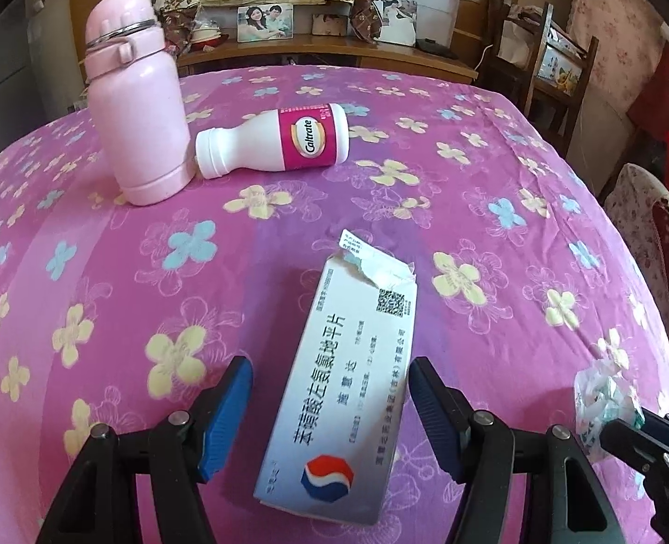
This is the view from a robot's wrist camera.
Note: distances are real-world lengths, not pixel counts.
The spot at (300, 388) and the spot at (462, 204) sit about 0.184 m from each other.
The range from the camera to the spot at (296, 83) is 0.368 m.
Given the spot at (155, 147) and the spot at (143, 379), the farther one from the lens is the spot at (155, 147).
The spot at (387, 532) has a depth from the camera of 0.080 m.
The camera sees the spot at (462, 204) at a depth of 0.207 m.
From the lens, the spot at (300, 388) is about 0.101 m away.
